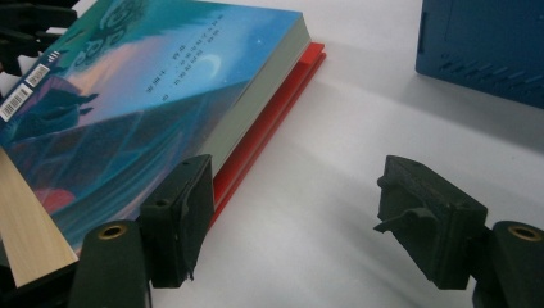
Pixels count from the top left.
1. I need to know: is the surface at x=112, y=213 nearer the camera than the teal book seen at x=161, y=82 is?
yes
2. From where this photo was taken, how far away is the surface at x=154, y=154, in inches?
5.7 inches
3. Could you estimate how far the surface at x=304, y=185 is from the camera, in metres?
0.156 metres
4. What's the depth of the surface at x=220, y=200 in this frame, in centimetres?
16.3 centimetres
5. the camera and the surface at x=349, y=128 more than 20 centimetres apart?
no
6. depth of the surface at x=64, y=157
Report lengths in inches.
6.9 inches
